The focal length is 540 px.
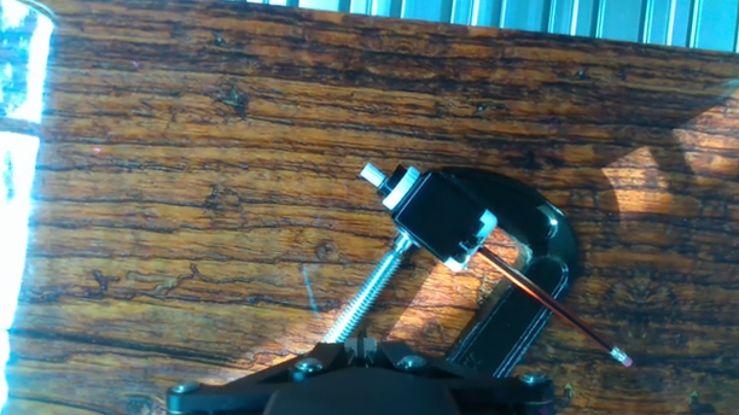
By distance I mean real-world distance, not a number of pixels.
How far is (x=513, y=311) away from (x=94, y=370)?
0.325 meters

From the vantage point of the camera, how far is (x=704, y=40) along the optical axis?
43.7 centimetres

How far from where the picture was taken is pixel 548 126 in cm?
43.4

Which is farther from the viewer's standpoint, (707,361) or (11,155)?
(707,361)

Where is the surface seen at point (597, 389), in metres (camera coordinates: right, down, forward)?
(0.183, 0.146, 0.443)

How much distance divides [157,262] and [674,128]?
0.422m

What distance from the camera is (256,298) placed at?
0.429 metres

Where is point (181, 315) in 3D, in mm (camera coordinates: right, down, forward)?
(-146, 84, 427)

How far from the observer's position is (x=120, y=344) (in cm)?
42.6

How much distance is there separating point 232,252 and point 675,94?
374 mm

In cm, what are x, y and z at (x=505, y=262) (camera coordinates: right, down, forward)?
(10.7, 4.3, 43.1)

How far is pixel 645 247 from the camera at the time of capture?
44.0cm

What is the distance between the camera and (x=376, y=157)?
429 mm

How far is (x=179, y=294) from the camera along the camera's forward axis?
0.426 m

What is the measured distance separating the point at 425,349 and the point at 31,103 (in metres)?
0.357

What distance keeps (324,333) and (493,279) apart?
0.462ft

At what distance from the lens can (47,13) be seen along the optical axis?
41.3 centimetres

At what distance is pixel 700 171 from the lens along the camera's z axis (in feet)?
1.442

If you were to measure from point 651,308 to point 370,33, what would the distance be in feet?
1.032
